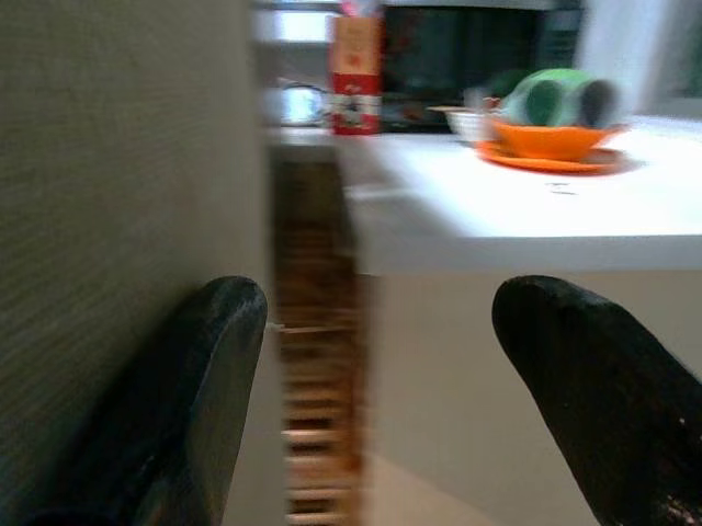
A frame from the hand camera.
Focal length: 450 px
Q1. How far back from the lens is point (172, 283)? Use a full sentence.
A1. Relative to the camera, point (172, 283) sits at a depth of 8.9 centimeters.

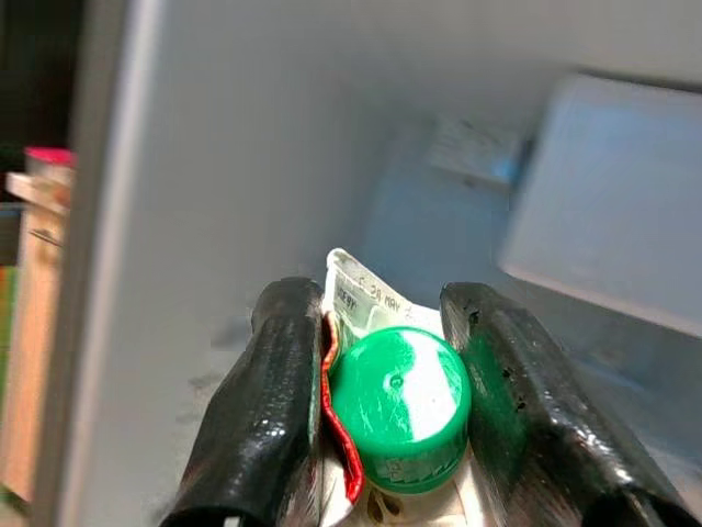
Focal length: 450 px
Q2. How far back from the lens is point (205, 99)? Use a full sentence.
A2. Relative to the camera, point (205, 99) sits at a depth of 22.5 centimeters.

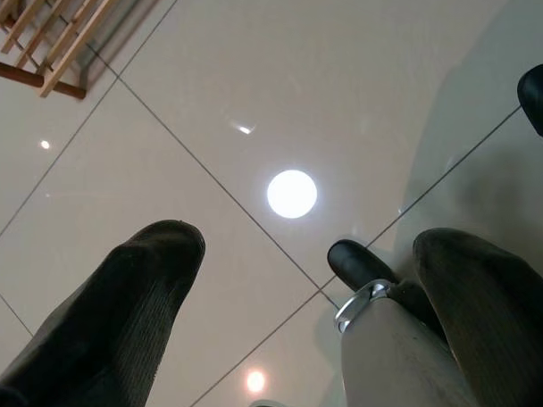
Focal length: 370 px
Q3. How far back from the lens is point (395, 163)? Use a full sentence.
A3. Relative to the camera, point (395, 163) sits at a depth of 61.4 centimeters.

